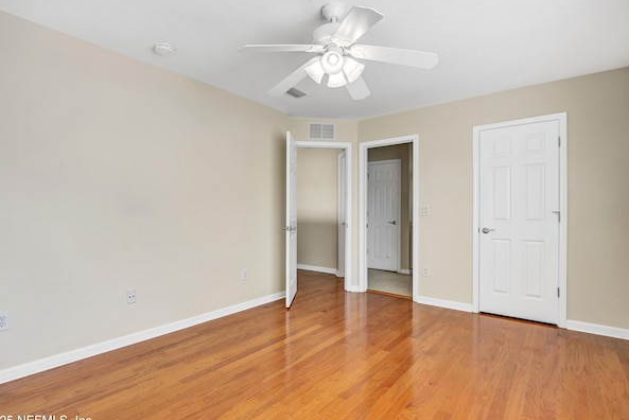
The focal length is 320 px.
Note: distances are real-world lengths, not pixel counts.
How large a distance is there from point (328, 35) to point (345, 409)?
2215 mm

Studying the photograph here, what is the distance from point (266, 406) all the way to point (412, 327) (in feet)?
5.91

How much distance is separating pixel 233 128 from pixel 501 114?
2923 millimetres

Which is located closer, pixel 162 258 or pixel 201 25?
pixel 201 25

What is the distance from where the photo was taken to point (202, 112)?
132 inches

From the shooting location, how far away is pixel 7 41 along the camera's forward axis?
2170mm

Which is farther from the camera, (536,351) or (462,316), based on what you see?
(462,316)

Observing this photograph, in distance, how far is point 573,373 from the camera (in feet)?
7.38

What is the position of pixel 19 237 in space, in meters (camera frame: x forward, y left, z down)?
(2.18, 1.99, 0.18)

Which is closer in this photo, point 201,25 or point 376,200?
point 201,25

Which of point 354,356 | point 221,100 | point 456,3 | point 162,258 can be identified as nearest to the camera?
point 456,3

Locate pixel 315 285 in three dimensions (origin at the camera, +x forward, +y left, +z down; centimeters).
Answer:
(490, -1, 115)

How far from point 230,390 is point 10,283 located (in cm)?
163

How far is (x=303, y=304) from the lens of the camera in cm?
390

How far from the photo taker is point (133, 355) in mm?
2523

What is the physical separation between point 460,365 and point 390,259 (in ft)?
12.1

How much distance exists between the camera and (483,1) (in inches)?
79.2

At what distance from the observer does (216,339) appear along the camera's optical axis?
9.34 ft

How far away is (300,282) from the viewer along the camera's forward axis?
5119 millimetres

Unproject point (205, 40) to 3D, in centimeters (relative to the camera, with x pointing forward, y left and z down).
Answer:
(250, 84, -129)

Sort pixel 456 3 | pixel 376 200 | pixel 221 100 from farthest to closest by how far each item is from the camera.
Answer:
pixel 376 200 > pixel 221 100 > pixel 456 3

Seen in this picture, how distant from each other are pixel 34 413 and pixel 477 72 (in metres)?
4.11

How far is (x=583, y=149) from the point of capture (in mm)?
3065
